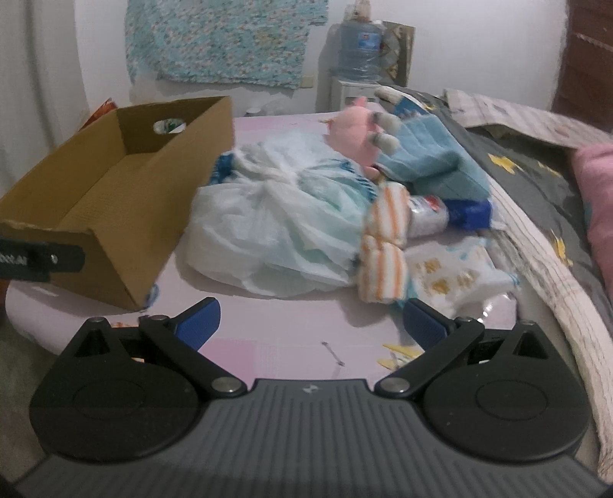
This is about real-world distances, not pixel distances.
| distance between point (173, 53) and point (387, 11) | 138.2 centimetres |
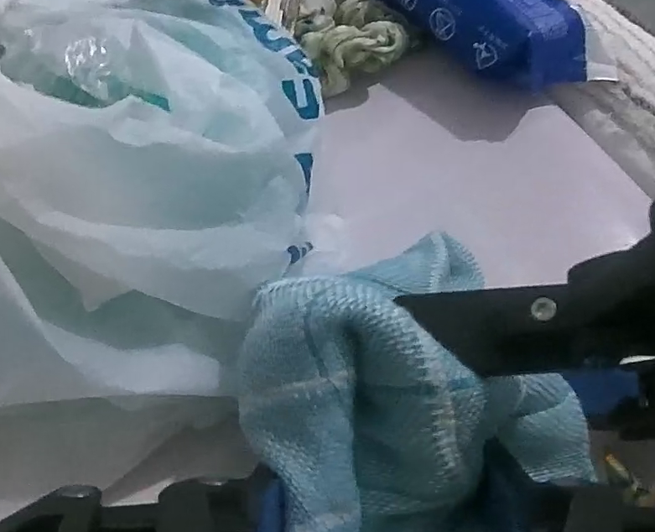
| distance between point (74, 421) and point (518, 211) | 18.1 centimetres |
